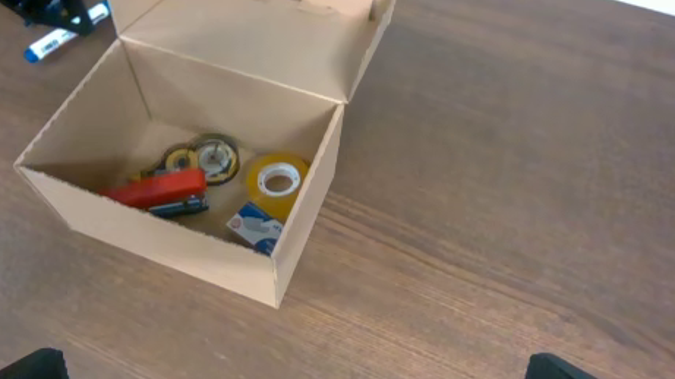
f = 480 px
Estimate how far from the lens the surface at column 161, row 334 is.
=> 35.2 centimetres
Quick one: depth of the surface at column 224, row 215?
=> 40.5 centimetres
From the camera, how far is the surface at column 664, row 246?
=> 42.9 centimetres
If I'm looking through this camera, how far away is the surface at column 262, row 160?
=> 42.1 centimetres
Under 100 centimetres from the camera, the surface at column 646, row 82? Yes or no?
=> yes
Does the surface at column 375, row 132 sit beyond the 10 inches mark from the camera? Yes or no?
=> yes
